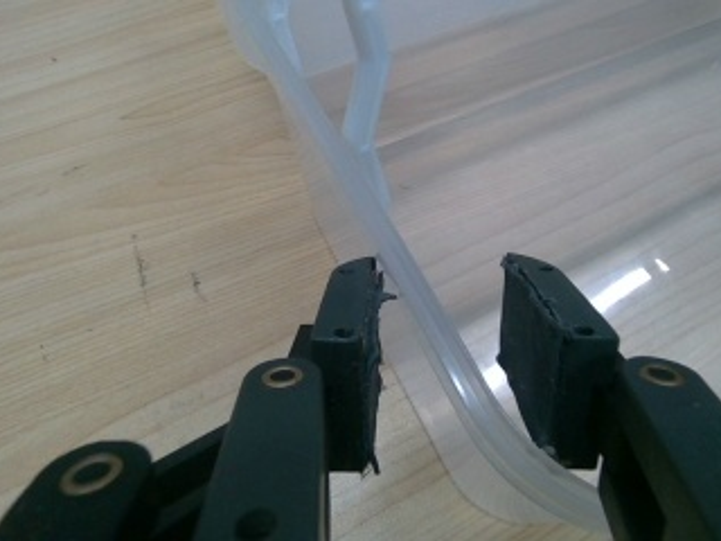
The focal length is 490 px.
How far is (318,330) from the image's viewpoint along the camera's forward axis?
0.08 meters

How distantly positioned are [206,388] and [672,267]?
198 millimetres

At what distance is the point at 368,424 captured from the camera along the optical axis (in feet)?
0.26

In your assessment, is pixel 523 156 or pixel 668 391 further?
pixel 523 156

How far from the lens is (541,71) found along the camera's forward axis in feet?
0.88

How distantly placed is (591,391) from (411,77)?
0.776ft

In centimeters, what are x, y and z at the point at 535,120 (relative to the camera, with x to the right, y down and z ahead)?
(9.2, -7.9, 25.0)

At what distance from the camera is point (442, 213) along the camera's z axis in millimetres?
224

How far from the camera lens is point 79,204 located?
9.52 inches

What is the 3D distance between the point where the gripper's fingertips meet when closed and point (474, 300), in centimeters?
9.3

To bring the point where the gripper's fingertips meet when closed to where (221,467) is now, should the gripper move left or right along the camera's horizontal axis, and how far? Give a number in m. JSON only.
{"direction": "left", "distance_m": 0.032}

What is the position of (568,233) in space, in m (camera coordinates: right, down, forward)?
(0.094, -0.017, 0.213)

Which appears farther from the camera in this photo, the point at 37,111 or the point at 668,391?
the point at 37,111

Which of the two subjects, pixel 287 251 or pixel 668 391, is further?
pixel 287 251

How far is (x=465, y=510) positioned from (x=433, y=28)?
265 mm

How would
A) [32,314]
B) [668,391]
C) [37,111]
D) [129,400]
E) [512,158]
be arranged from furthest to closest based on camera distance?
1. [37,111]
2. [512,158]
3. [32,314]
4. [129,400]
5. [668,391]

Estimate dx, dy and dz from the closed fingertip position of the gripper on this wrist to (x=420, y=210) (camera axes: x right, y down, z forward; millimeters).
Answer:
(11, -35, 113)

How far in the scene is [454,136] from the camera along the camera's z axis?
0.25m

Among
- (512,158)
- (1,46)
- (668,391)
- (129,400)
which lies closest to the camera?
(668,391)

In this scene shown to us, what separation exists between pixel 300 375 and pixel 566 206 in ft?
0.61

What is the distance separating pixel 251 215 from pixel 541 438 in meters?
0.18

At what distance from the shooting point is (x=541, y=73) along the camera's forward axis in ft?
0.88

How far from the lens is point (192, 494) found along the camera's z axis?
6.4 cm

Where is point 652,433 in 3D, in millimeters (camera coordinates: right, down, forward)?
(36, 20, 58)

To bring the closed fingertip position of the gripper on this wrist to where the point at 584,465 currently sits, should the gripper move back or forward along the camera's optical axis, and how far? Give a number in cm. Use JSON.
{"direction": "back", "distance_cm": 3.4}

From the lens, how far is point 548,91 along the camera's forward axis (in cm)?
26.1

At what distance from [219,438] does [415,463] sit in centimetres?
11.7
